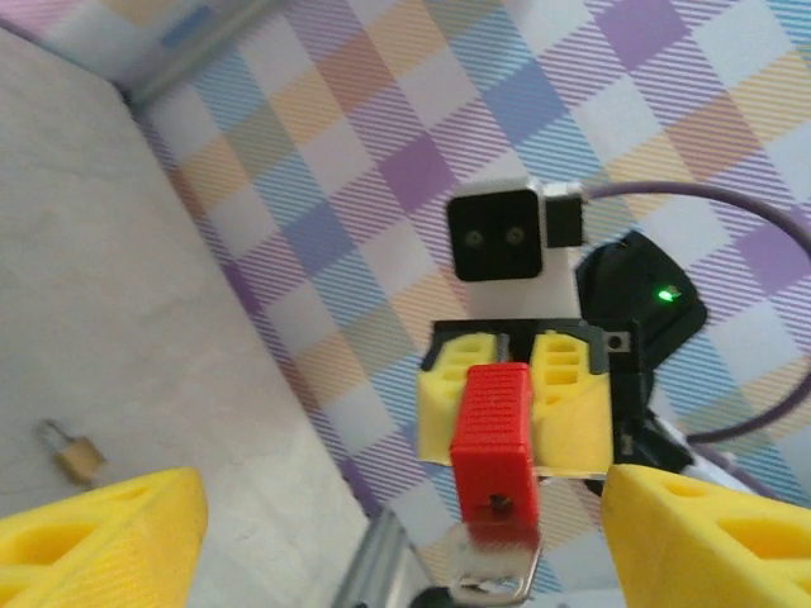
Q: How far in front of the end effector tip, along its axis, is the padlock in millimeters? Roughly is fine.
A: 186
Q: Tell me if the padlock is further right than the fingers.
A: no
